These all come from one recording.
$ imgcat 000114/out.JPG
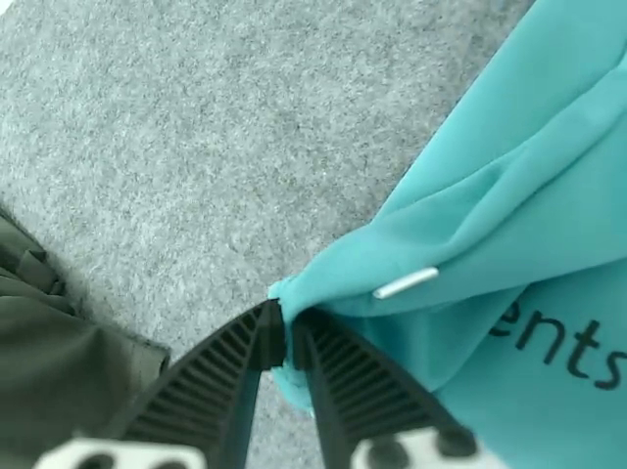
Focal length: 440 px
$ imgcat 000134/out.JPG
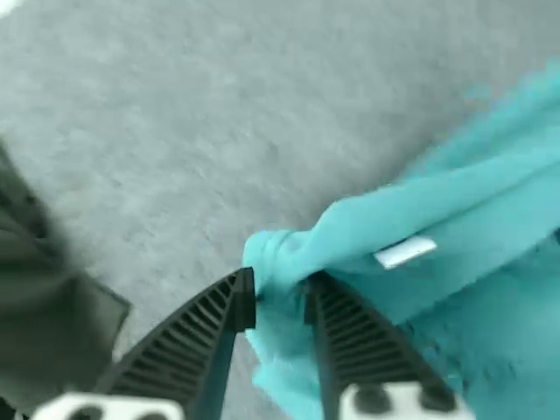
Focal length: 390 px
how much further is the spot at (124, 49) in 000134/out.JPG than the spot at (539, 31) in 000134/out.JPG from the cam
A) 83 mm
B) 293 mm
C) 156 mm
A

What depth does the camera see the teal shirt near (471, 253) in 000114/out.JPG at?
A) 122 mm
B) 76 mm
A

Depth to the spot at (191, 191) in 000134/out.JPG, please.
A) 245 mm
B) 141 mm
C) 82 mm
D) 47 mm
A

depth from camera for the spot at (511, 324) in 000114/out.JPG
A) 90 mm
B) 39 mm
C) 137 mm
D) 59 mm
C

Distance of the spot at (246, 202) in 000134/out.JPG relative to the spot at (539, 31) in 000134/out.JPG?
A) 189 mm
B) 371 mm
A

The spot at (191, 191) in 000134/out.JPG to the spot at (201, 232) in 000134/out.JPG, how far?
28 mm.

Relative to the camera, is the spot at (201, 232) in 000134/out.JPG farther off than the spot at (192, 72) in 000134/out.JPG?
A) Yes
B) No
B

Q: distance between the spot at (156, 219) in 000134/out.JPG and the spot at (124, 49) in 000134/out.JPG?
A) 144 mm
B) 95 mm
A

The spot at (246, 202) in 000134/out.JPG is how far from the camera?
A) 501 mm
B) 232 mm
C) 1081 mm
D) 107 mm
B

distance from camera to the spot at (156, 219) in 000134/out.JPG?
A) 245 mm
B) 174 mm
A

